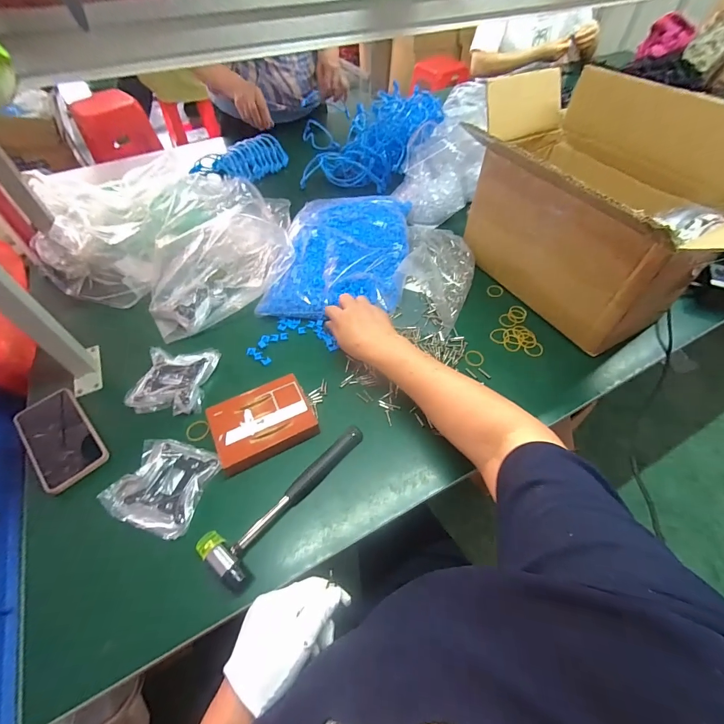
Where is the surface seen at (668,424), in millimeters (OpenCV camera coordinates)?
(1294, 263, 1486)

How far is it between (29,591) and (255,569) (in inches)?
10.53

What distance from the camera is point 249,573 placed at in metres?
0.411

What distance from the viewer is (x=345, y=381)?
1.908 feet

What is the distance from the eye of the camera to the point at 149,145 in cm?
212.8

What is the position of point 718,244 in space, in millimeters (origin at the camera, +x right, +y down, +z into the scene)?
(423, -139, 417)

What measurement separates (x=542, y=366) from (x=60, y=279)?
0.935 m

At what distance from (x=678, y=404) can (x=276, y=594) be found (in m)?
1.825

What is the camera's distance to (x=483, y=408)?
418 mm

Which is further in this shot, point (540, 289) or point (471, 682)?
point (540, 289)

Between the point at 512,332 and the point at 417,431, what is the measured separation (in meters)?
0.273

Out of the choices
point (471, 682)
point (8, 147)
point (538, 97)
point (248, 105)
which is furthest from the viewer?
point (8, 147)

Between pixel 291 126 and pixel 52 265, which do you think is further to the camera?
pixel 291 126

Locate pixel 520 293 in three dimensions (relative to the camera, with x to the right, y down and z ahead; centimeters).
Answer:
(31.2, -13.5, 69.4)

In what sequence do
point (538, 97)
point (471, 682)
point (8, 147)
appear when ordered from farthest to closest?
1. point (8, 147)
2. point (538, 97)
3. point (471, 682)

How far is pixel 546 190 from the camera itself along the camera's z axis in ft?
1.840

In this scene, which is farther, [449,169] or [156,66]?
[449,169]

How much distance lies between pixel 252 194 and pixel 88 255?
1.147ft

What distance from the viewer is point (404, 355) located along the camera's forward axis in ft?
1.636

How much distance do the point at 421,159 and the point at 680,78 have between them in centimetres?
125.0

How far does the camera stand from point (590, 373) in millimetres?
615

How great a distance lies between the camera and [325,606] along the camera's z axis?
359 millimetres

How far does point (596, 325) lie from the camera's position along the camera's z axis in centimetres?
57.1
